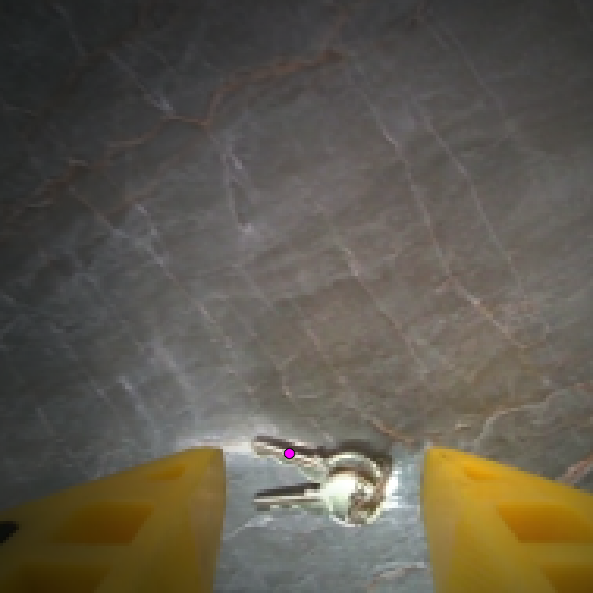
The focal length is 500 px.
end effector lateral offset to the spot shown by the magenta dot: Left by 8 mm.
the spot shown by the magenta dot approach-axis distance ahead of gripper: 15 mm.
